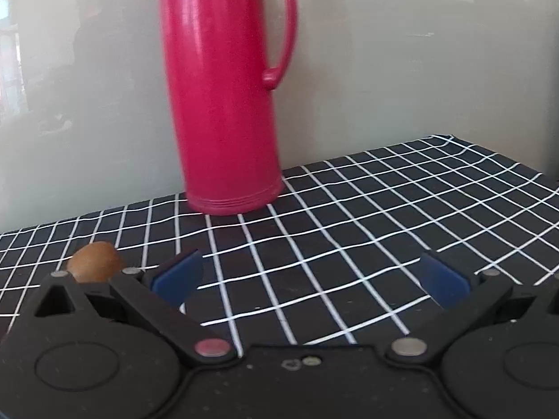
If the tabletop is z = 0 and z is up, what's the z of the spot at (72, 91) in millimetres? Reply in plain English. It's 177 millimetres up.
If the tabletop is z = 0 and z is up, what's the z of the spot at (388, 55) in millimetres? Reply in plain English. It's 158 millimetres up.
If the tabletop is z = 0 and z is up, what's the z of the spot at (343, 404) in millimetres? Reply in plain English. It's 147 millimetres up.
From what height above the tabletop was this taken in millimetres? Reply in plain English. The camera is at 198 millimetres.
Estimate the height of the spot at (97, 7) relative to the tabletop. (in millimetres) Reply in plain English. Its height is 288 millimetres.
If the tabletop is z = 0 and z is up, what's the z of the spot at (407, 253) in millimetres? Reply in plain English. It's 0 millimetres up.
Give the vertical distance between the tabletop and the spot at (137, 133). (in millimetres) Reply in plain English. Its height is 93 millimetres.
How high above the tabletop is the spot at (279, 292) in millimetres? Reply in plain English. Its height is 0 millimetres.
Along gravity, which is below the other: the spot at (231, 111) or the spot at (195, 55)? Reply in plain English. The spot at (231, 111) is lower.
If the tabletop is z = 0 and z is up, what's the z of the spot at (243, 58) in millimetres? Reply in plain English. It's 180 millimetres up.
